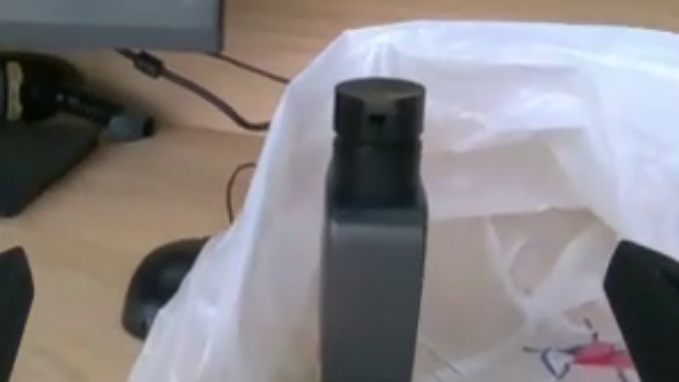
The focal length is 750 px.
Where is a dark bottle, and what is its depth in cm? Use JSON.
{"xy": [375, 210], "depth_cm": 25.8}
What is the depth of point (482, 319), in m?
0.378
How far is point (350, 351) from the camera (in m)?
0.278
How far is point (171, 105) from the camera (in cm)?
68.5
